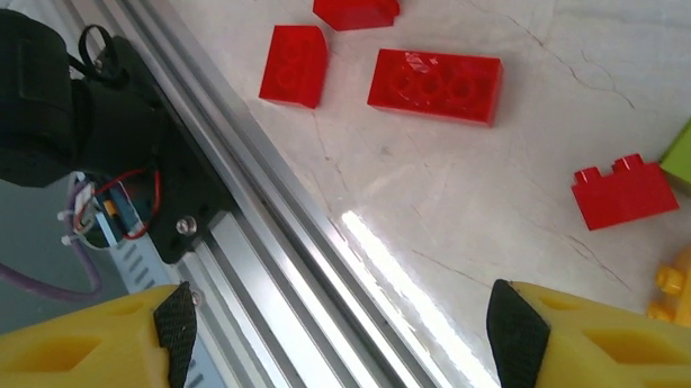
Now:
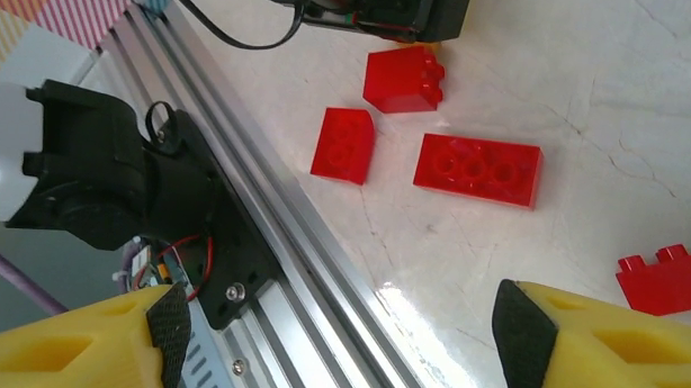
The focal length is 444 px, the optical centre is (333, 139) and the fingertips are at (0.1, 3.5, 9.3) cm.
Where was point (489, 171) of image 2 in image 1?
[446, 88]
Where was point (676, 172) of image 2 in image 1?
[637, 82]
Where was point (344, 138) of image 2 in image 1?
[295, 58]
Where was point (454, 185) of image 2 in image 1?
[410, 103]
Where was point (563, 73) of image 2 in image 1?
out of view
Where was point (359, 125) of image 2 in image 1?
[310, 43]
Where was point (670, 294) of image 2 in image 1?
[622, 204]
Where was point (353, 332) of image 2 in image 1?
[310, 259]
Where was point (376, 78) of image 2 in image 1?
out of view
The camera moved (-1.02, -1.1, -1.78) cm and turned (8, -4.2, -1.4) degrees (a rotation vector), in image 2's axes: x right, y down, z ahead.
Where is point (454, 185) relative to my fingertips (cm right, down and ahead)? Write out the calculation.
Match in image 1: (410, 103)
Lens distortion: small
Corrected for the turn = (410, 103) rotated by (-8, 4.2, 1.4) degrees = (444, 167)
Shift in y = 167 - 185 = -18 px
Pixels from centre = 167 - 139 = 28 px
Depth = (focal length × move down - pixels from centre × move ahead) / shift = (444 × (-1.1) - 28 × (-1.78)) / (-18) = (-488.4 - (-49.84)) / (-18) = -438.56 / (-18) = 24.4 cm
Right of the camera = (x - centre x) × depth / focal length = (454 - 333) × 24.4 / 444 = 6.6 cm
Down from the camera = (y - centre y) × depth / focal length = (185 - 139) × 24.4 / 444 = 2.5 cm
Offset = (right, down, depth) - fingertips = (6.6, 2.5, 24.4) - (0.1, 3.5, 9.3) = (6.5, -1.0, 15.1) cm
Between the fingers? no
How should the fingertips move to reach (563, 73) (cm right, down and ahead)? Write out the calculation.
Match in image 1: out of view, so can't triangulate
Depth ≈ 25.0 cm
Right of the camera ≈ 13.1 cm
Down from the camera ≈ -3.8 cm
Offset = (right, down, depth) - fingertips = (13.1, -3.8, 25.0) - (0.1, 3.5, 9.3) = (13.0, -7.3, 15.7) cm
Between the fingers? no
